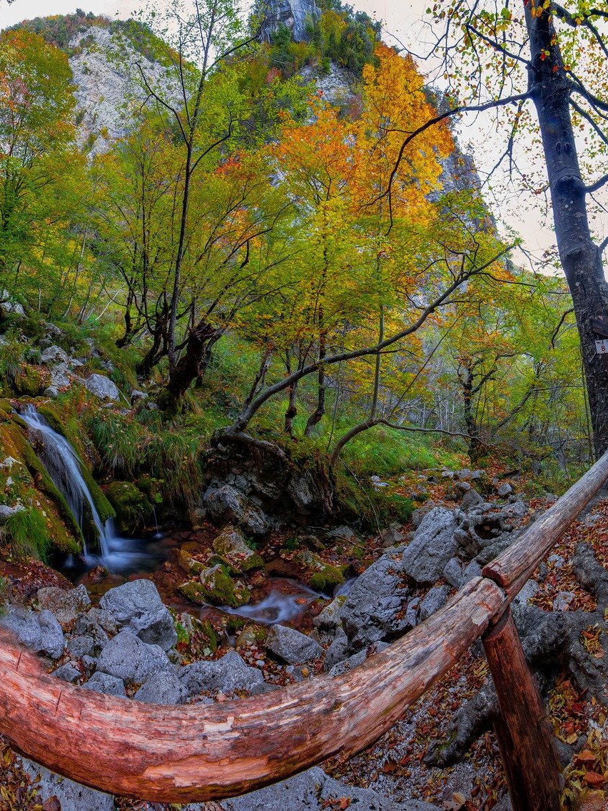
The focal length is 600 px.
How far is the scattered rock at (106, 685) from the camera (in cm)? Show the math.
Edge pixels: (82, 684), (125, 695)
True size ≈ 33.7 cm
Size in the image = sqrt((125 - 82)^2 + (695 - 684)^2) = 44 px
Depth = focal length * true size / size in the image = 600 * 33.7 / 44 = 459.5 cm
